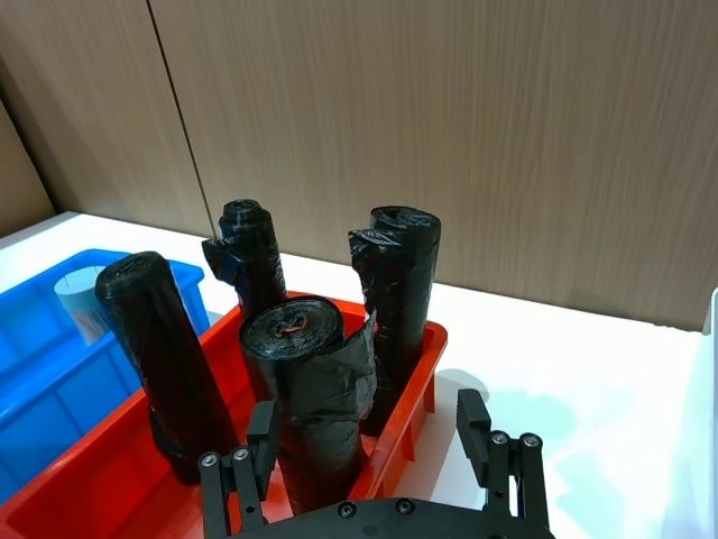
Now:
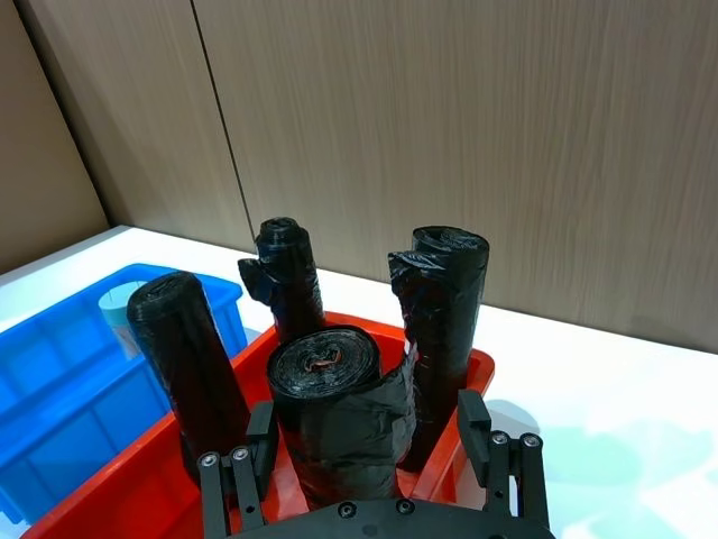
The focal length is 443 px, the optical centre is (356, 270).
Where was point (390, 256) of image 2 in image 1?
[351, 234]
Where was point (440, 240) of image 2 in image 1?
[396, 219]
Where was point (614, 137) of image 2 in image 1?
[552, 124]
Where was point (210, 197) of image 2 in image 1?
[165, 181]
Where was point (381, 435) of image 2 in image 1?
[346, 392]
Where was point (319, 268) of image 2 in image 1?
[279, 250]
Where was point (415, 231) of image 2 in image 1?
[373, 211]
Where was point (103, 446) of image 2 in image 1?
[68, 427]
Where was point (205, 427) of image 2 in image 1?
[175, 401]
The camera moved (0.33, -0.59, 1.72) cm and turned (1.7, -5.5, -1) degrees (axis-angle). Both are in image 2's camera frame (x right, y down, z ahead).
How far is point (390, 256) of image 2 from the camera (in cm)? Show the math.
Match in image 1: (351, 234)
Lens distortion: small
With the camera's turn undone = (351, 234) rotated by (-1.7, 5.5, 1) degrees = (394, 247)
Parallax in y = 247 − 256 = -9 px, too small to triangulate
Estimated depth ≈ 26.5 cm
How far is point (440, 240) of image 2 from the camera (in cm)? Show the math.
Match in image 1: (396, 219)
Lens distortion: small
With the camera's turn undone = (396, 219) rotated by (-1.7, 5.5, 1) degrees = (440, 233)
Parallax in y = 233 − 240 = -7 px, too small to triangulate
Estimated depth ≈ 26.7 cm
